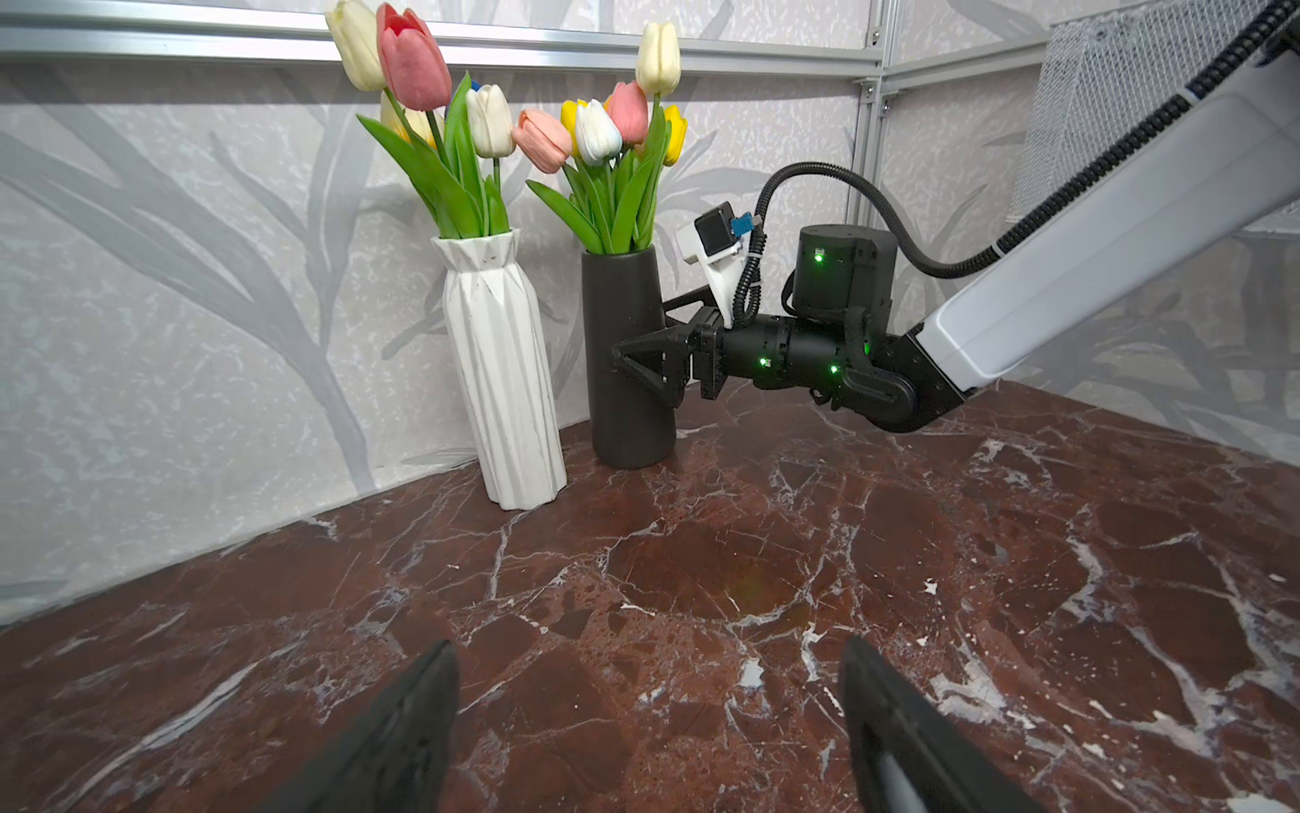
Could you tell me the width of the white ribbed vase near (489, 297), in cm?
That'd be about 7.6 centimeters.
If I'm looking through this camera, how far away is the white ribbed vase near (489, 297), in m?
0.369 meters from the camera.
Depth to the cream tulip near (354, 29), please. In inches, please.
Approximately 10.9 inches.
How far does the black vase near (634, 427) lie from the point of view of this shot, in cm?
It's 48.6 centimeters away.
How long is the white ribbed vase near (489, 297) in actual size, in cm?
About 23.7 centimeters, I think.
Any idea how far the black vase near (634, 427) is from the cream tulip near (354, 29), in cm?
roughly 35.6 centimeters
